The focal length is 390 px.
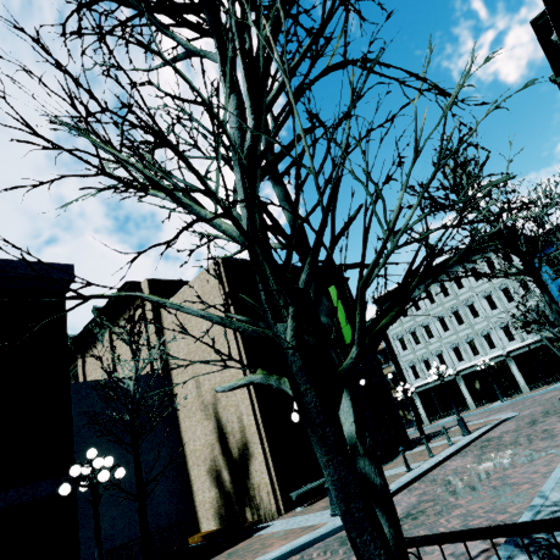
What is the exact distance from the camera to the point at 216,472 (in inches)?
754

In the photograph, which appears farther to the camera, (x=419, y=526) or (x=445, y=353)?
(x=445, y=353)

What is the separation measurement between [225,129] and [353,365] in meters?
1.83

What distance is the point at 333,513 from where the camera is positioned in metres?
12.1

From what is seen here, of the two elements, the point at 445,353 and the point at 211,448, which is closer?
the point at 211,448

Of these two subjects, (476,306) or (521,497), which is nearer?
(521,497)

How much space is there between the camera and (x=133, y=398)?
17182mm

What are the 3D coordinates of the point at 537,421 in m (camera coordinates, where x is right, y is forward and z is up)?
(11.06, 16.43, -6.03)

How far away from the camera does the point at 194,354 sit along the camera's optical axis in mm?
21196

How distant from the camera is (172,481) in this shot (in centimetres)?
2040

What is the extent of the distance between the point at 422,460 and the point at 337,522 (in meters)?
7.14

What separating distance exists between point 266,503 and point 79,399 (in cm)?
988

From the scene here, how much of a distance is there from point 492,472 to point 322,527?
492 centimetres

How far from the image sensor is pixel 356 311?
267 cm

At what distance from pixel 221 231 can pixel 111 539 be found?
64.3 feet

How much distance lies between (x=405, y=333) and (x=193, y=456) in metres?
26.6

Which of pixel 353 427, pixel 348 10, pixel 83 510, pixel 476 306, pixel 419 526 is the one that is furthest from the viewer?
pixel 476 306

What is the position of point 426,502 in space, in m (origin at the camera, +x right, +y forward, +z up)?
(3.86, 10.38, -5.76)

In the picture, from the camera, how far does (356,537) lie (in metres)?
2.56

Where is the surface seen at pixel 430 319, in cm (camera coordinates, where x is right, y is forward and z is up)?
(1516, 3856, -385)

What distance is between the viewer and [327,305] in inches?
158

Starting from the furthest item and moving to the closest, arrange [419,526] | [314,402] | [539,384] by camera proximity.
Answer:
[539,384], [419,526], [314,402]

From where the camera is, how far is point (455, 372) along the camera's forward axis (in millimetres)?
36197
